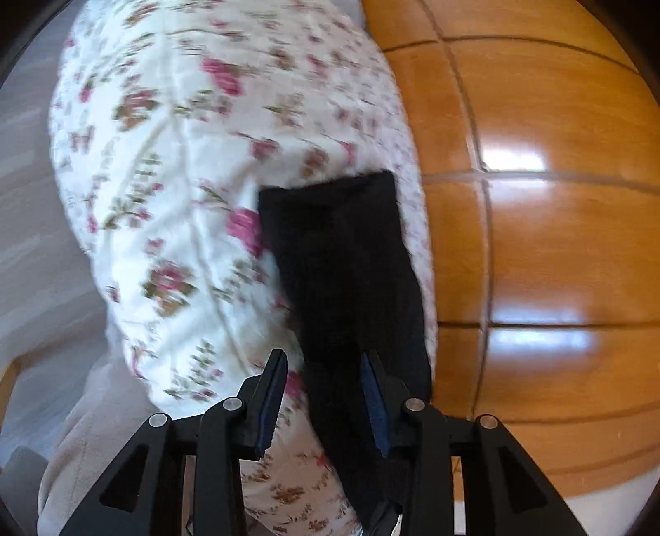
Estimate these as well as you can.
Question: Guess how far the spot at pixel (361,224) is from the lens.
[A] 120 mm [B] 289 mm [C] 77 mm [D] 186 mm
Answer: [D] 186 mm

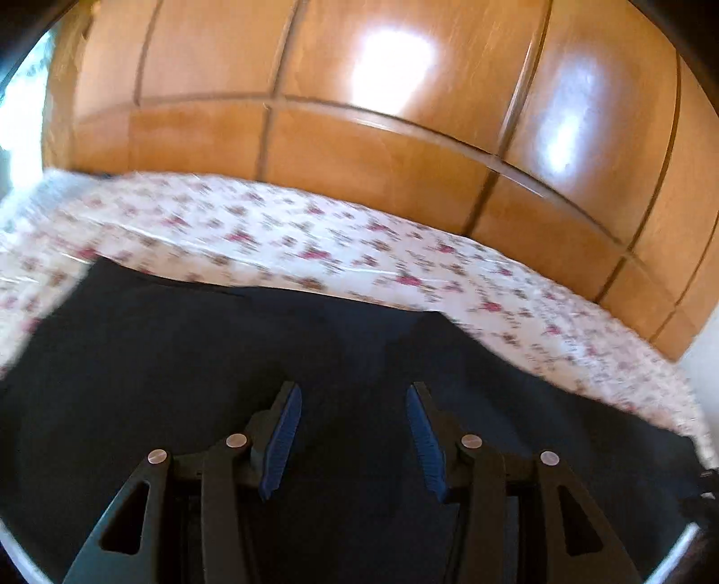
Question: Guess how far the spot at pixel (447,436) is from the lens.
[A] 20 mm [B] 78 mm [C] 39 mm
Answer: [B] 78 mm

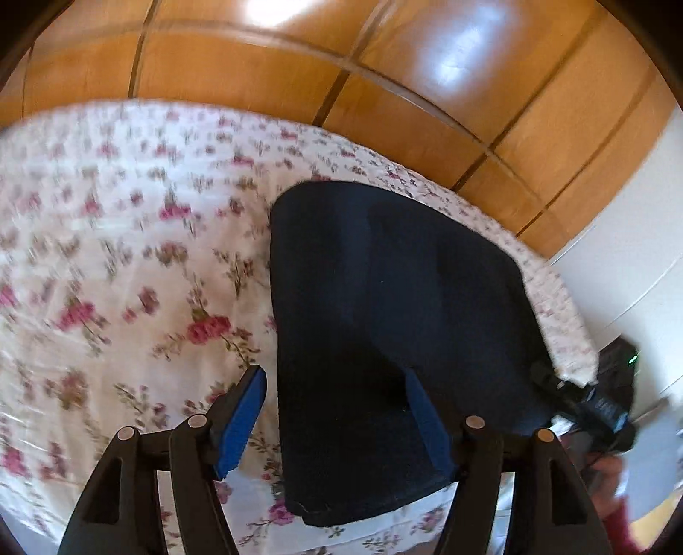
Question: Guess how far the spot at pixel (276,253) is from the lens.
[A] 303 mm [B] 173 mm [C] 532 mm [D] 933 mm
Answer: [B] 173 mm

